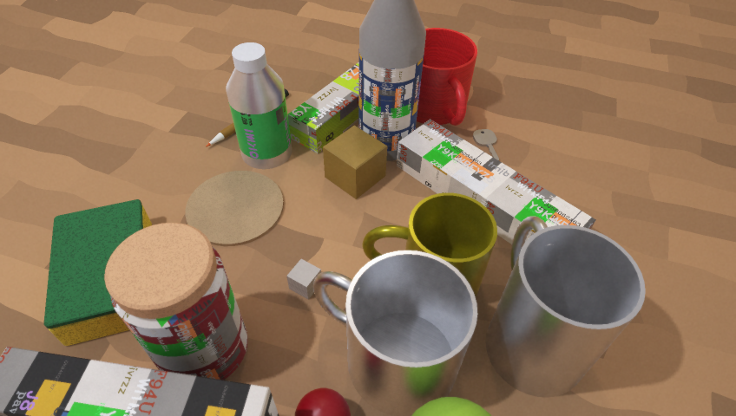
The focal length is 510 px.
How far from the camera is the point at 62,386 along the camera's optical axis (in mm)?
309

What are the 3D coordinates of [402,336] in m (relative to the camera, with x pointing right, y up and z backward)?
(0.028, -0.106, -0.424)

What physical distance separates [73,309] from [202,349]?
4.98 inches

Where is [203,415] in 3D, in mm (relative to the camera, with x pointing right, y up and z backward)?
(-96, -121, -300)

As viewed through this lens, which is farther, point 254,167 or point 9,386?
point 254,167

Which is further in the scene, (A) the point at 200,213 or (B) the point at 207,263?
(A) the point at 200,213

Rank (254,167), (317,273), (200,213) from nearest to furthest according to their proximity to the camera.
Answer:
(317,273) → (200,213) → (254,167)

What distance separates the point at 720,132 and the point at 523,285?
436 millimetres

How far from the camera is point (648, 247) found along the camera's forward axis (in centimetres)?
49.2

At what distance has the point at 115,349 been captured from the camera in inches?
16.44

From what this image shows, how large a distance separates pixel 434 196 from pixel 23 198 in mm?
413

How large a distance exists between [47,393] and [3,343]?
0.508 ft

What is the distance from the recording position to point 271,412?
1.069 ft

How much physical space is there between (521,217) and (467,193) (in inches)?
2.24

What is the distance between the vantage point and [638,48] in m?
0.711

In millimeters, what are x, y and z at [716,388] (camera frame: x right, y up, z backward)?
(274, -142, -405)

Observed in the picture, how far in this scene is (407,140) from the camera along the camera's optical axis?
20.85 inches

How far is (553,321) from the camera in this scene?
320 millimetres

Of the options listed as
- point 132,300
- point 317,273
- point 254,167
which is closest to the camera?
point 132,300

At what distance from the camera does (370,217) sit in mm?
511

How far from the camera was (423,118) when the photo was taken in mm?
598

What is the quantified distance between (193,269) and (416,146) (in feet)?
0.913
